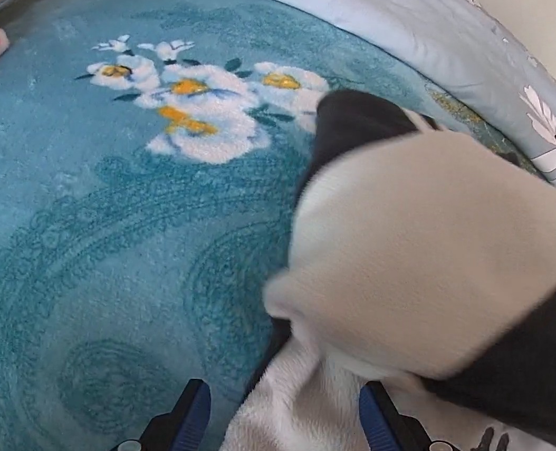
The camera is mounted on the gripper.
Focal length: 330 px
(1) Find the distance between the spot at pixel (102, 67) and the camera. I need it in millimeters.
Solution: Roughly 216 millimeters from the viewpoint.
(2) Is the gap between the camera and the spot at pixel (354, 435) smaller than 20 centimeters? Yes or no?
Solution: yes
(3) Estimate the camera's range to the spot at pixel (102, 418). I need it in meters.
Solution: Its depth is about 0.11 meters.
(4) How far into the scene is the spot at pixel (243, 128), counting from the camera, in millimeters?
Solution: Maybe 214 millimeters.
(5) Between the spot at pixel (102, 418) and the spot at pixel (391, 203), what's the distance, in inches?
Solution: It's about 6 inches.
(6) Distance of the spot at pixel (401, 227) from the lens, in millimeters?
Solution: Around 116 millimeters.
